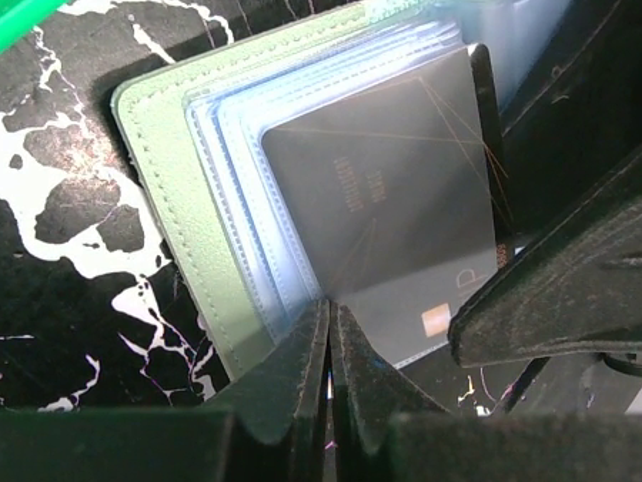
<question>what depth is the spot at pixel x=594, y=131 at
(in mm) Digits only.</question>
<answer>138</answer>
<question>Tell me how far into the scene the spot at pixel x=641, y=400 sits, measured from the camera. (in mm) Digits only.</question>
<answer>396</answer>
<question>Quick one: depth of the spot at pixel x=360, y=415? (in mm) Digits only.</question>
<answer>74</answer>
<question>From the camera, how far is the spot at pixel x=72, y=315? (in mm) Digits only.</question>
<answer>115</answer>
<question>From the camera, how far is the spot at pixel x=337, y=143? (in mm) Digits only.</question>
<answer>125</answer>
<question>What distance separates the spot at pixel x=605, y=149 from the camera? (in mm) Digits only.</question>
<answer>141</answer>
